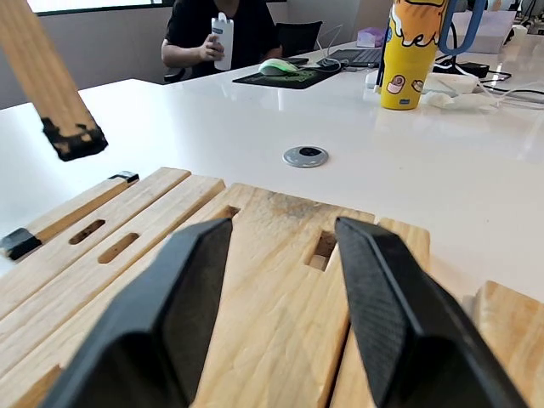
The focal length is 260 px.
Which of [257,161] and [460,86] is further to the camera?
[460,86]

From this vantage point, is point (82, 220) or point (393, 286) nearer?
point (393, 286)

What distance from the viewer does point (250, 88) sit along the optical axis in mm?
665

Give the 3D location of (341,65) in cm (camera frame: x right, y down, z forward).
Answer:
(20.7, -48.0, 82.1)

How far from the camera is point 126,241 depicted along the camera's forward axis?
190mm

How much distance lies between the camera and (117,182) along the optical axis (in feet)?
0.92

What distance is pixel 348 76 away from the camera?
72.7cm

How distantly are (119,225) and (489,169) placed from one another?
1.239ft

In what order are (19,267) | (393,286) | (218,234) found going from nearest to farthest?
(393,286), (218,234), (19,267)

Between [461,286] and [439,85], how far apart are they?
484 millimetres

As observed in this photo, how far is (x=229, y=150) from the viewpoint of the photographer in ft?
1.20

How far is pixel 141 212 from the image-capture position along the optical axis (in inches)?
8.45

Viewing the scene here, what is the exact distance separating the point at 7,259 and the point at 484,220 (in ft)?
1.32

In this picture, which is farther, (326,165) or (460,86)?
(460,86)

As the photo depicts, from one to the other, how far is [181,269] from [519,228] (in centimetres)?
27.1

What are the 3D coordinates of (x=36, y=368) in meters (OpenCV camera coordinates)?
(-0.111, 0.071, 0.117)

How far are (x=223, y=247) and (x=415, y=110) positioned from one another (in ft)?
1.67

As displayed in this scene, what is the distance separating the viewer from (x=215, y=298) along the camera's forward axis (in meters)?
0.08

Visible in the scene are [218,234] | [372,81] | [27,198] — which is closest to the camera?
[218,234]

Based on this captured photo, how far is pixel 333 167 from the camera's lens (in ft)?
1.02

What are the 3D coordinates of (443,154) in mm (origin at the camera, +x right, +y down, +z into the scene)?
(210, -78, 324)

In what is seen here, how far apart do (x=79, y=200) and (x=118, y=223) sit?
0.289 feet

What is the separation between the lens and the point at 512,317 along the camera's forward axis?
0.13 metres
